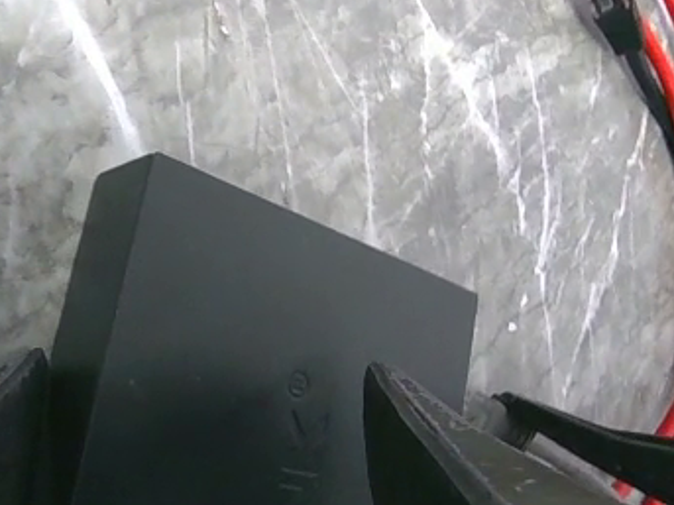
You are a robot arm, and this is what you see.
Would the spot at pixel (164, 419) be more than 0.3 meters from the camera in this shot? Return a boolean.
False

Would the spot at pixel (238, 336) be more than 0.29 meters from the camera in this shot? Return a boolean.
False

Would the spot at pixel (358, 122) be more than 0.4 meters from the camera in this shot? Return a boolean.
False

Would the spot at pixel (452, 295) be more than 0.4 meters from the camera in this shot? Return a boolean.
False

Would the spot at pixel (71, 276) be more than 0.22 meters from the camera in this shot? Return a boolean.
False

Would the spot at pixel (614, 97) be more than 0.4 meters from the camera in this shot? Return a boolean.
False

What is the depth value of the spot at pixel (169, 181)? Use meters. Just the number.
0.144

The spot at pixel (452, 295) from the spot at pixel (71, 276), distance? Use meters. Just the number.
0.095

